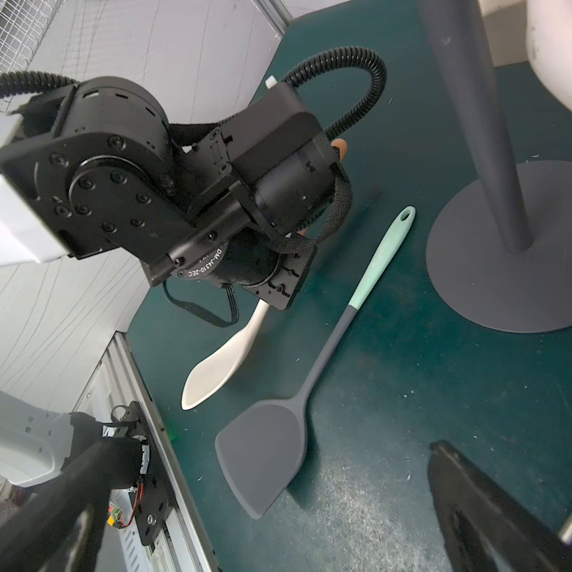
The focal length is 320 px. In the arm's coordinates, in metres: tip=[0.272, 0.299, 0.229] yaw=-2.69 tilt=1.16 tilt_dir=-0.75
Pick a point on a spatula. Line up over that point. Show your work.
Spatula: pixel (260, 445)
Where the gripper would land: (458, 485)
Error right in the picture: about -0.172 m
Error up in the picture: about 0.035 m
Picture right, in the arm's axes = (cos(yaw), sin(yaw)) = (cos(-2.69), sin(-2.69)) = (-0.900, -0.436)
Picture up, in the arm's axes = (-sin(yaw), cos(yaw)) = (0.436, -0.900)
Move = error right * picture right + error up * picture up = -0.172 * (-0.900, -0.436) + 0.035 * (0.436, -0.900) = (0.170, 0.043) m
Goal = tip + move = (0.272, 0.299) + (0.170, 0.043) = (0.442, 0.342) m
Length of the move = sqrt(0.170^2 + 0.043^2) = 0.175 m
Lined up before the move (within 0.02 m)? 0.175 >= 0.02, so no
